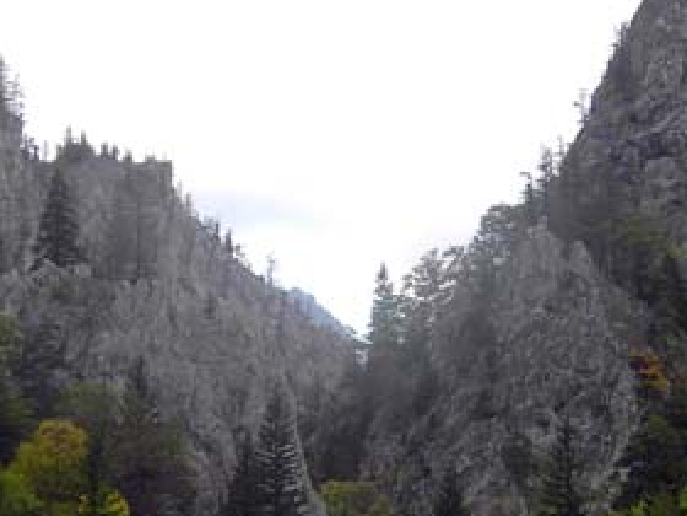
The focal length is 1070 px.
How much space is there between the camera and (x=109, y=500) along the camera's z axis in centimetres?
5707

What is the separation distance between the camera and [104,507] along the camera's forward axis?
54620mm

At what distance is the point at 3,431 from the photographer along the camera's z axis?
77.1m

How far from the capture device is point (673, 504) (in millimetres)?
69233

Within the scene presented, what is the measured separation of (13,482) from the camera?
57965mm

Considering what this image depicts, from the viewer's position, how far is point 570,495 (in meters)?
73.3

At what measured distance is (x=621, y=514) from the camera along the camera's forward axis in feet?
261
